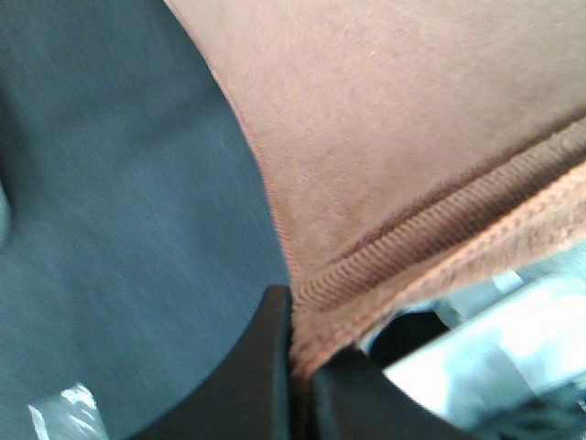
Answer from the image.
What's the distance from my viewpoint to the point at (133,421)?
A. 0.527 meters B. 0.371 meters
B. 0.371 meters
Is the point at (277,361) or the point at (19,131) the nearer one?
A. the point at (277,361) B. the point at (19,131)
A. the point at (277,361)
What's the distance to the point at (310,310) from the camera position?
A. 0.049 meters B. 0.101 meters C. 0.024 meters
B. 0.101 meters
